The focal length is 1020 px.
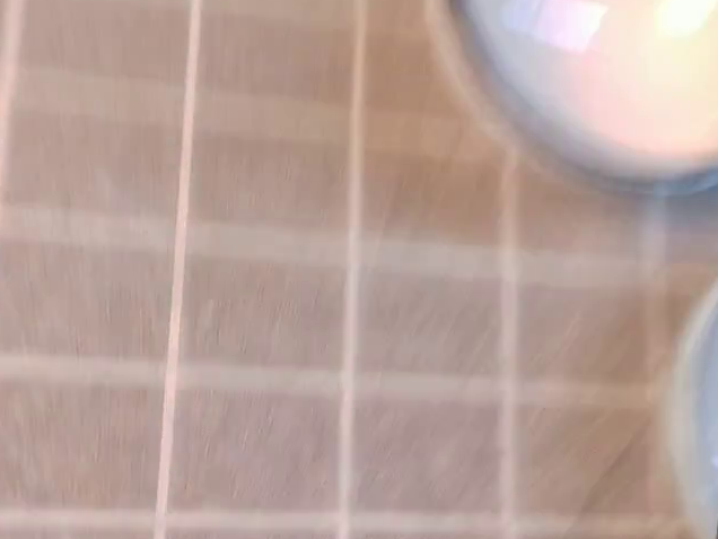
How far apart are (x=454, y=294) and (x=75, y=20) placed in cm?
12.7

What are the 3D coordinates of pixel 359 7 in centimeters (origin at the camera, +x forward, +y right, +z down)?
(30.2, 0.0, -7.6)

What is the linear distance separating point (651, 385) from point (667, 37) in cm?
10.2

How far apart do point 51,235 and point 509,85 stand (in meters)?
0.127

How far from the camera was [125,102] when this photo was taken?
28.0cm

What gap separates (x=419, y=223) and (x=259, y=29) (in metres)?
0.071

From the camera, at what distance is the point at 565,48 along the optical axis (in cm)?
29.3

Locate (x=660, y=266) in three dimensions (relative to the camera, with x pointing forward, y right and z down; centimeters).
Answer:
(31.0, 9.3, -0.1)

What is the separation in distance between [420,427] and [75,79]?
0.132 metres

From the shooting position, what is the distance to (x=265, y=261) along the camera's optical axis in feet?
0.920

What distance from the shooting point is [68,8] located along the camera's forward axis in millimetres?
282

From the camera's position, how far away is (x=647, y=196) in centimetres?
31.3

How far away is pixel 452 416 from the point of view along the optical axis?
0.285 m

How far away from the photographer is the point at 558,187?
30.6 cm

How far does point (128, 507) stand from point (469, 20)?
15.7 centimetres

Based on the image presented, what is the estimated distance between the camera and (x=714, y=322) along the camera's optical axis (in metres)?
0.311

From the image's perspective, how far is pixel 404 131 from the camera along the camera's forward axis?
0.298 meters

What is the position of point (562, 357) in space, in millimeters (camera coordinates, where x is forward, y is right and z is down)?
(296, 60, 26)
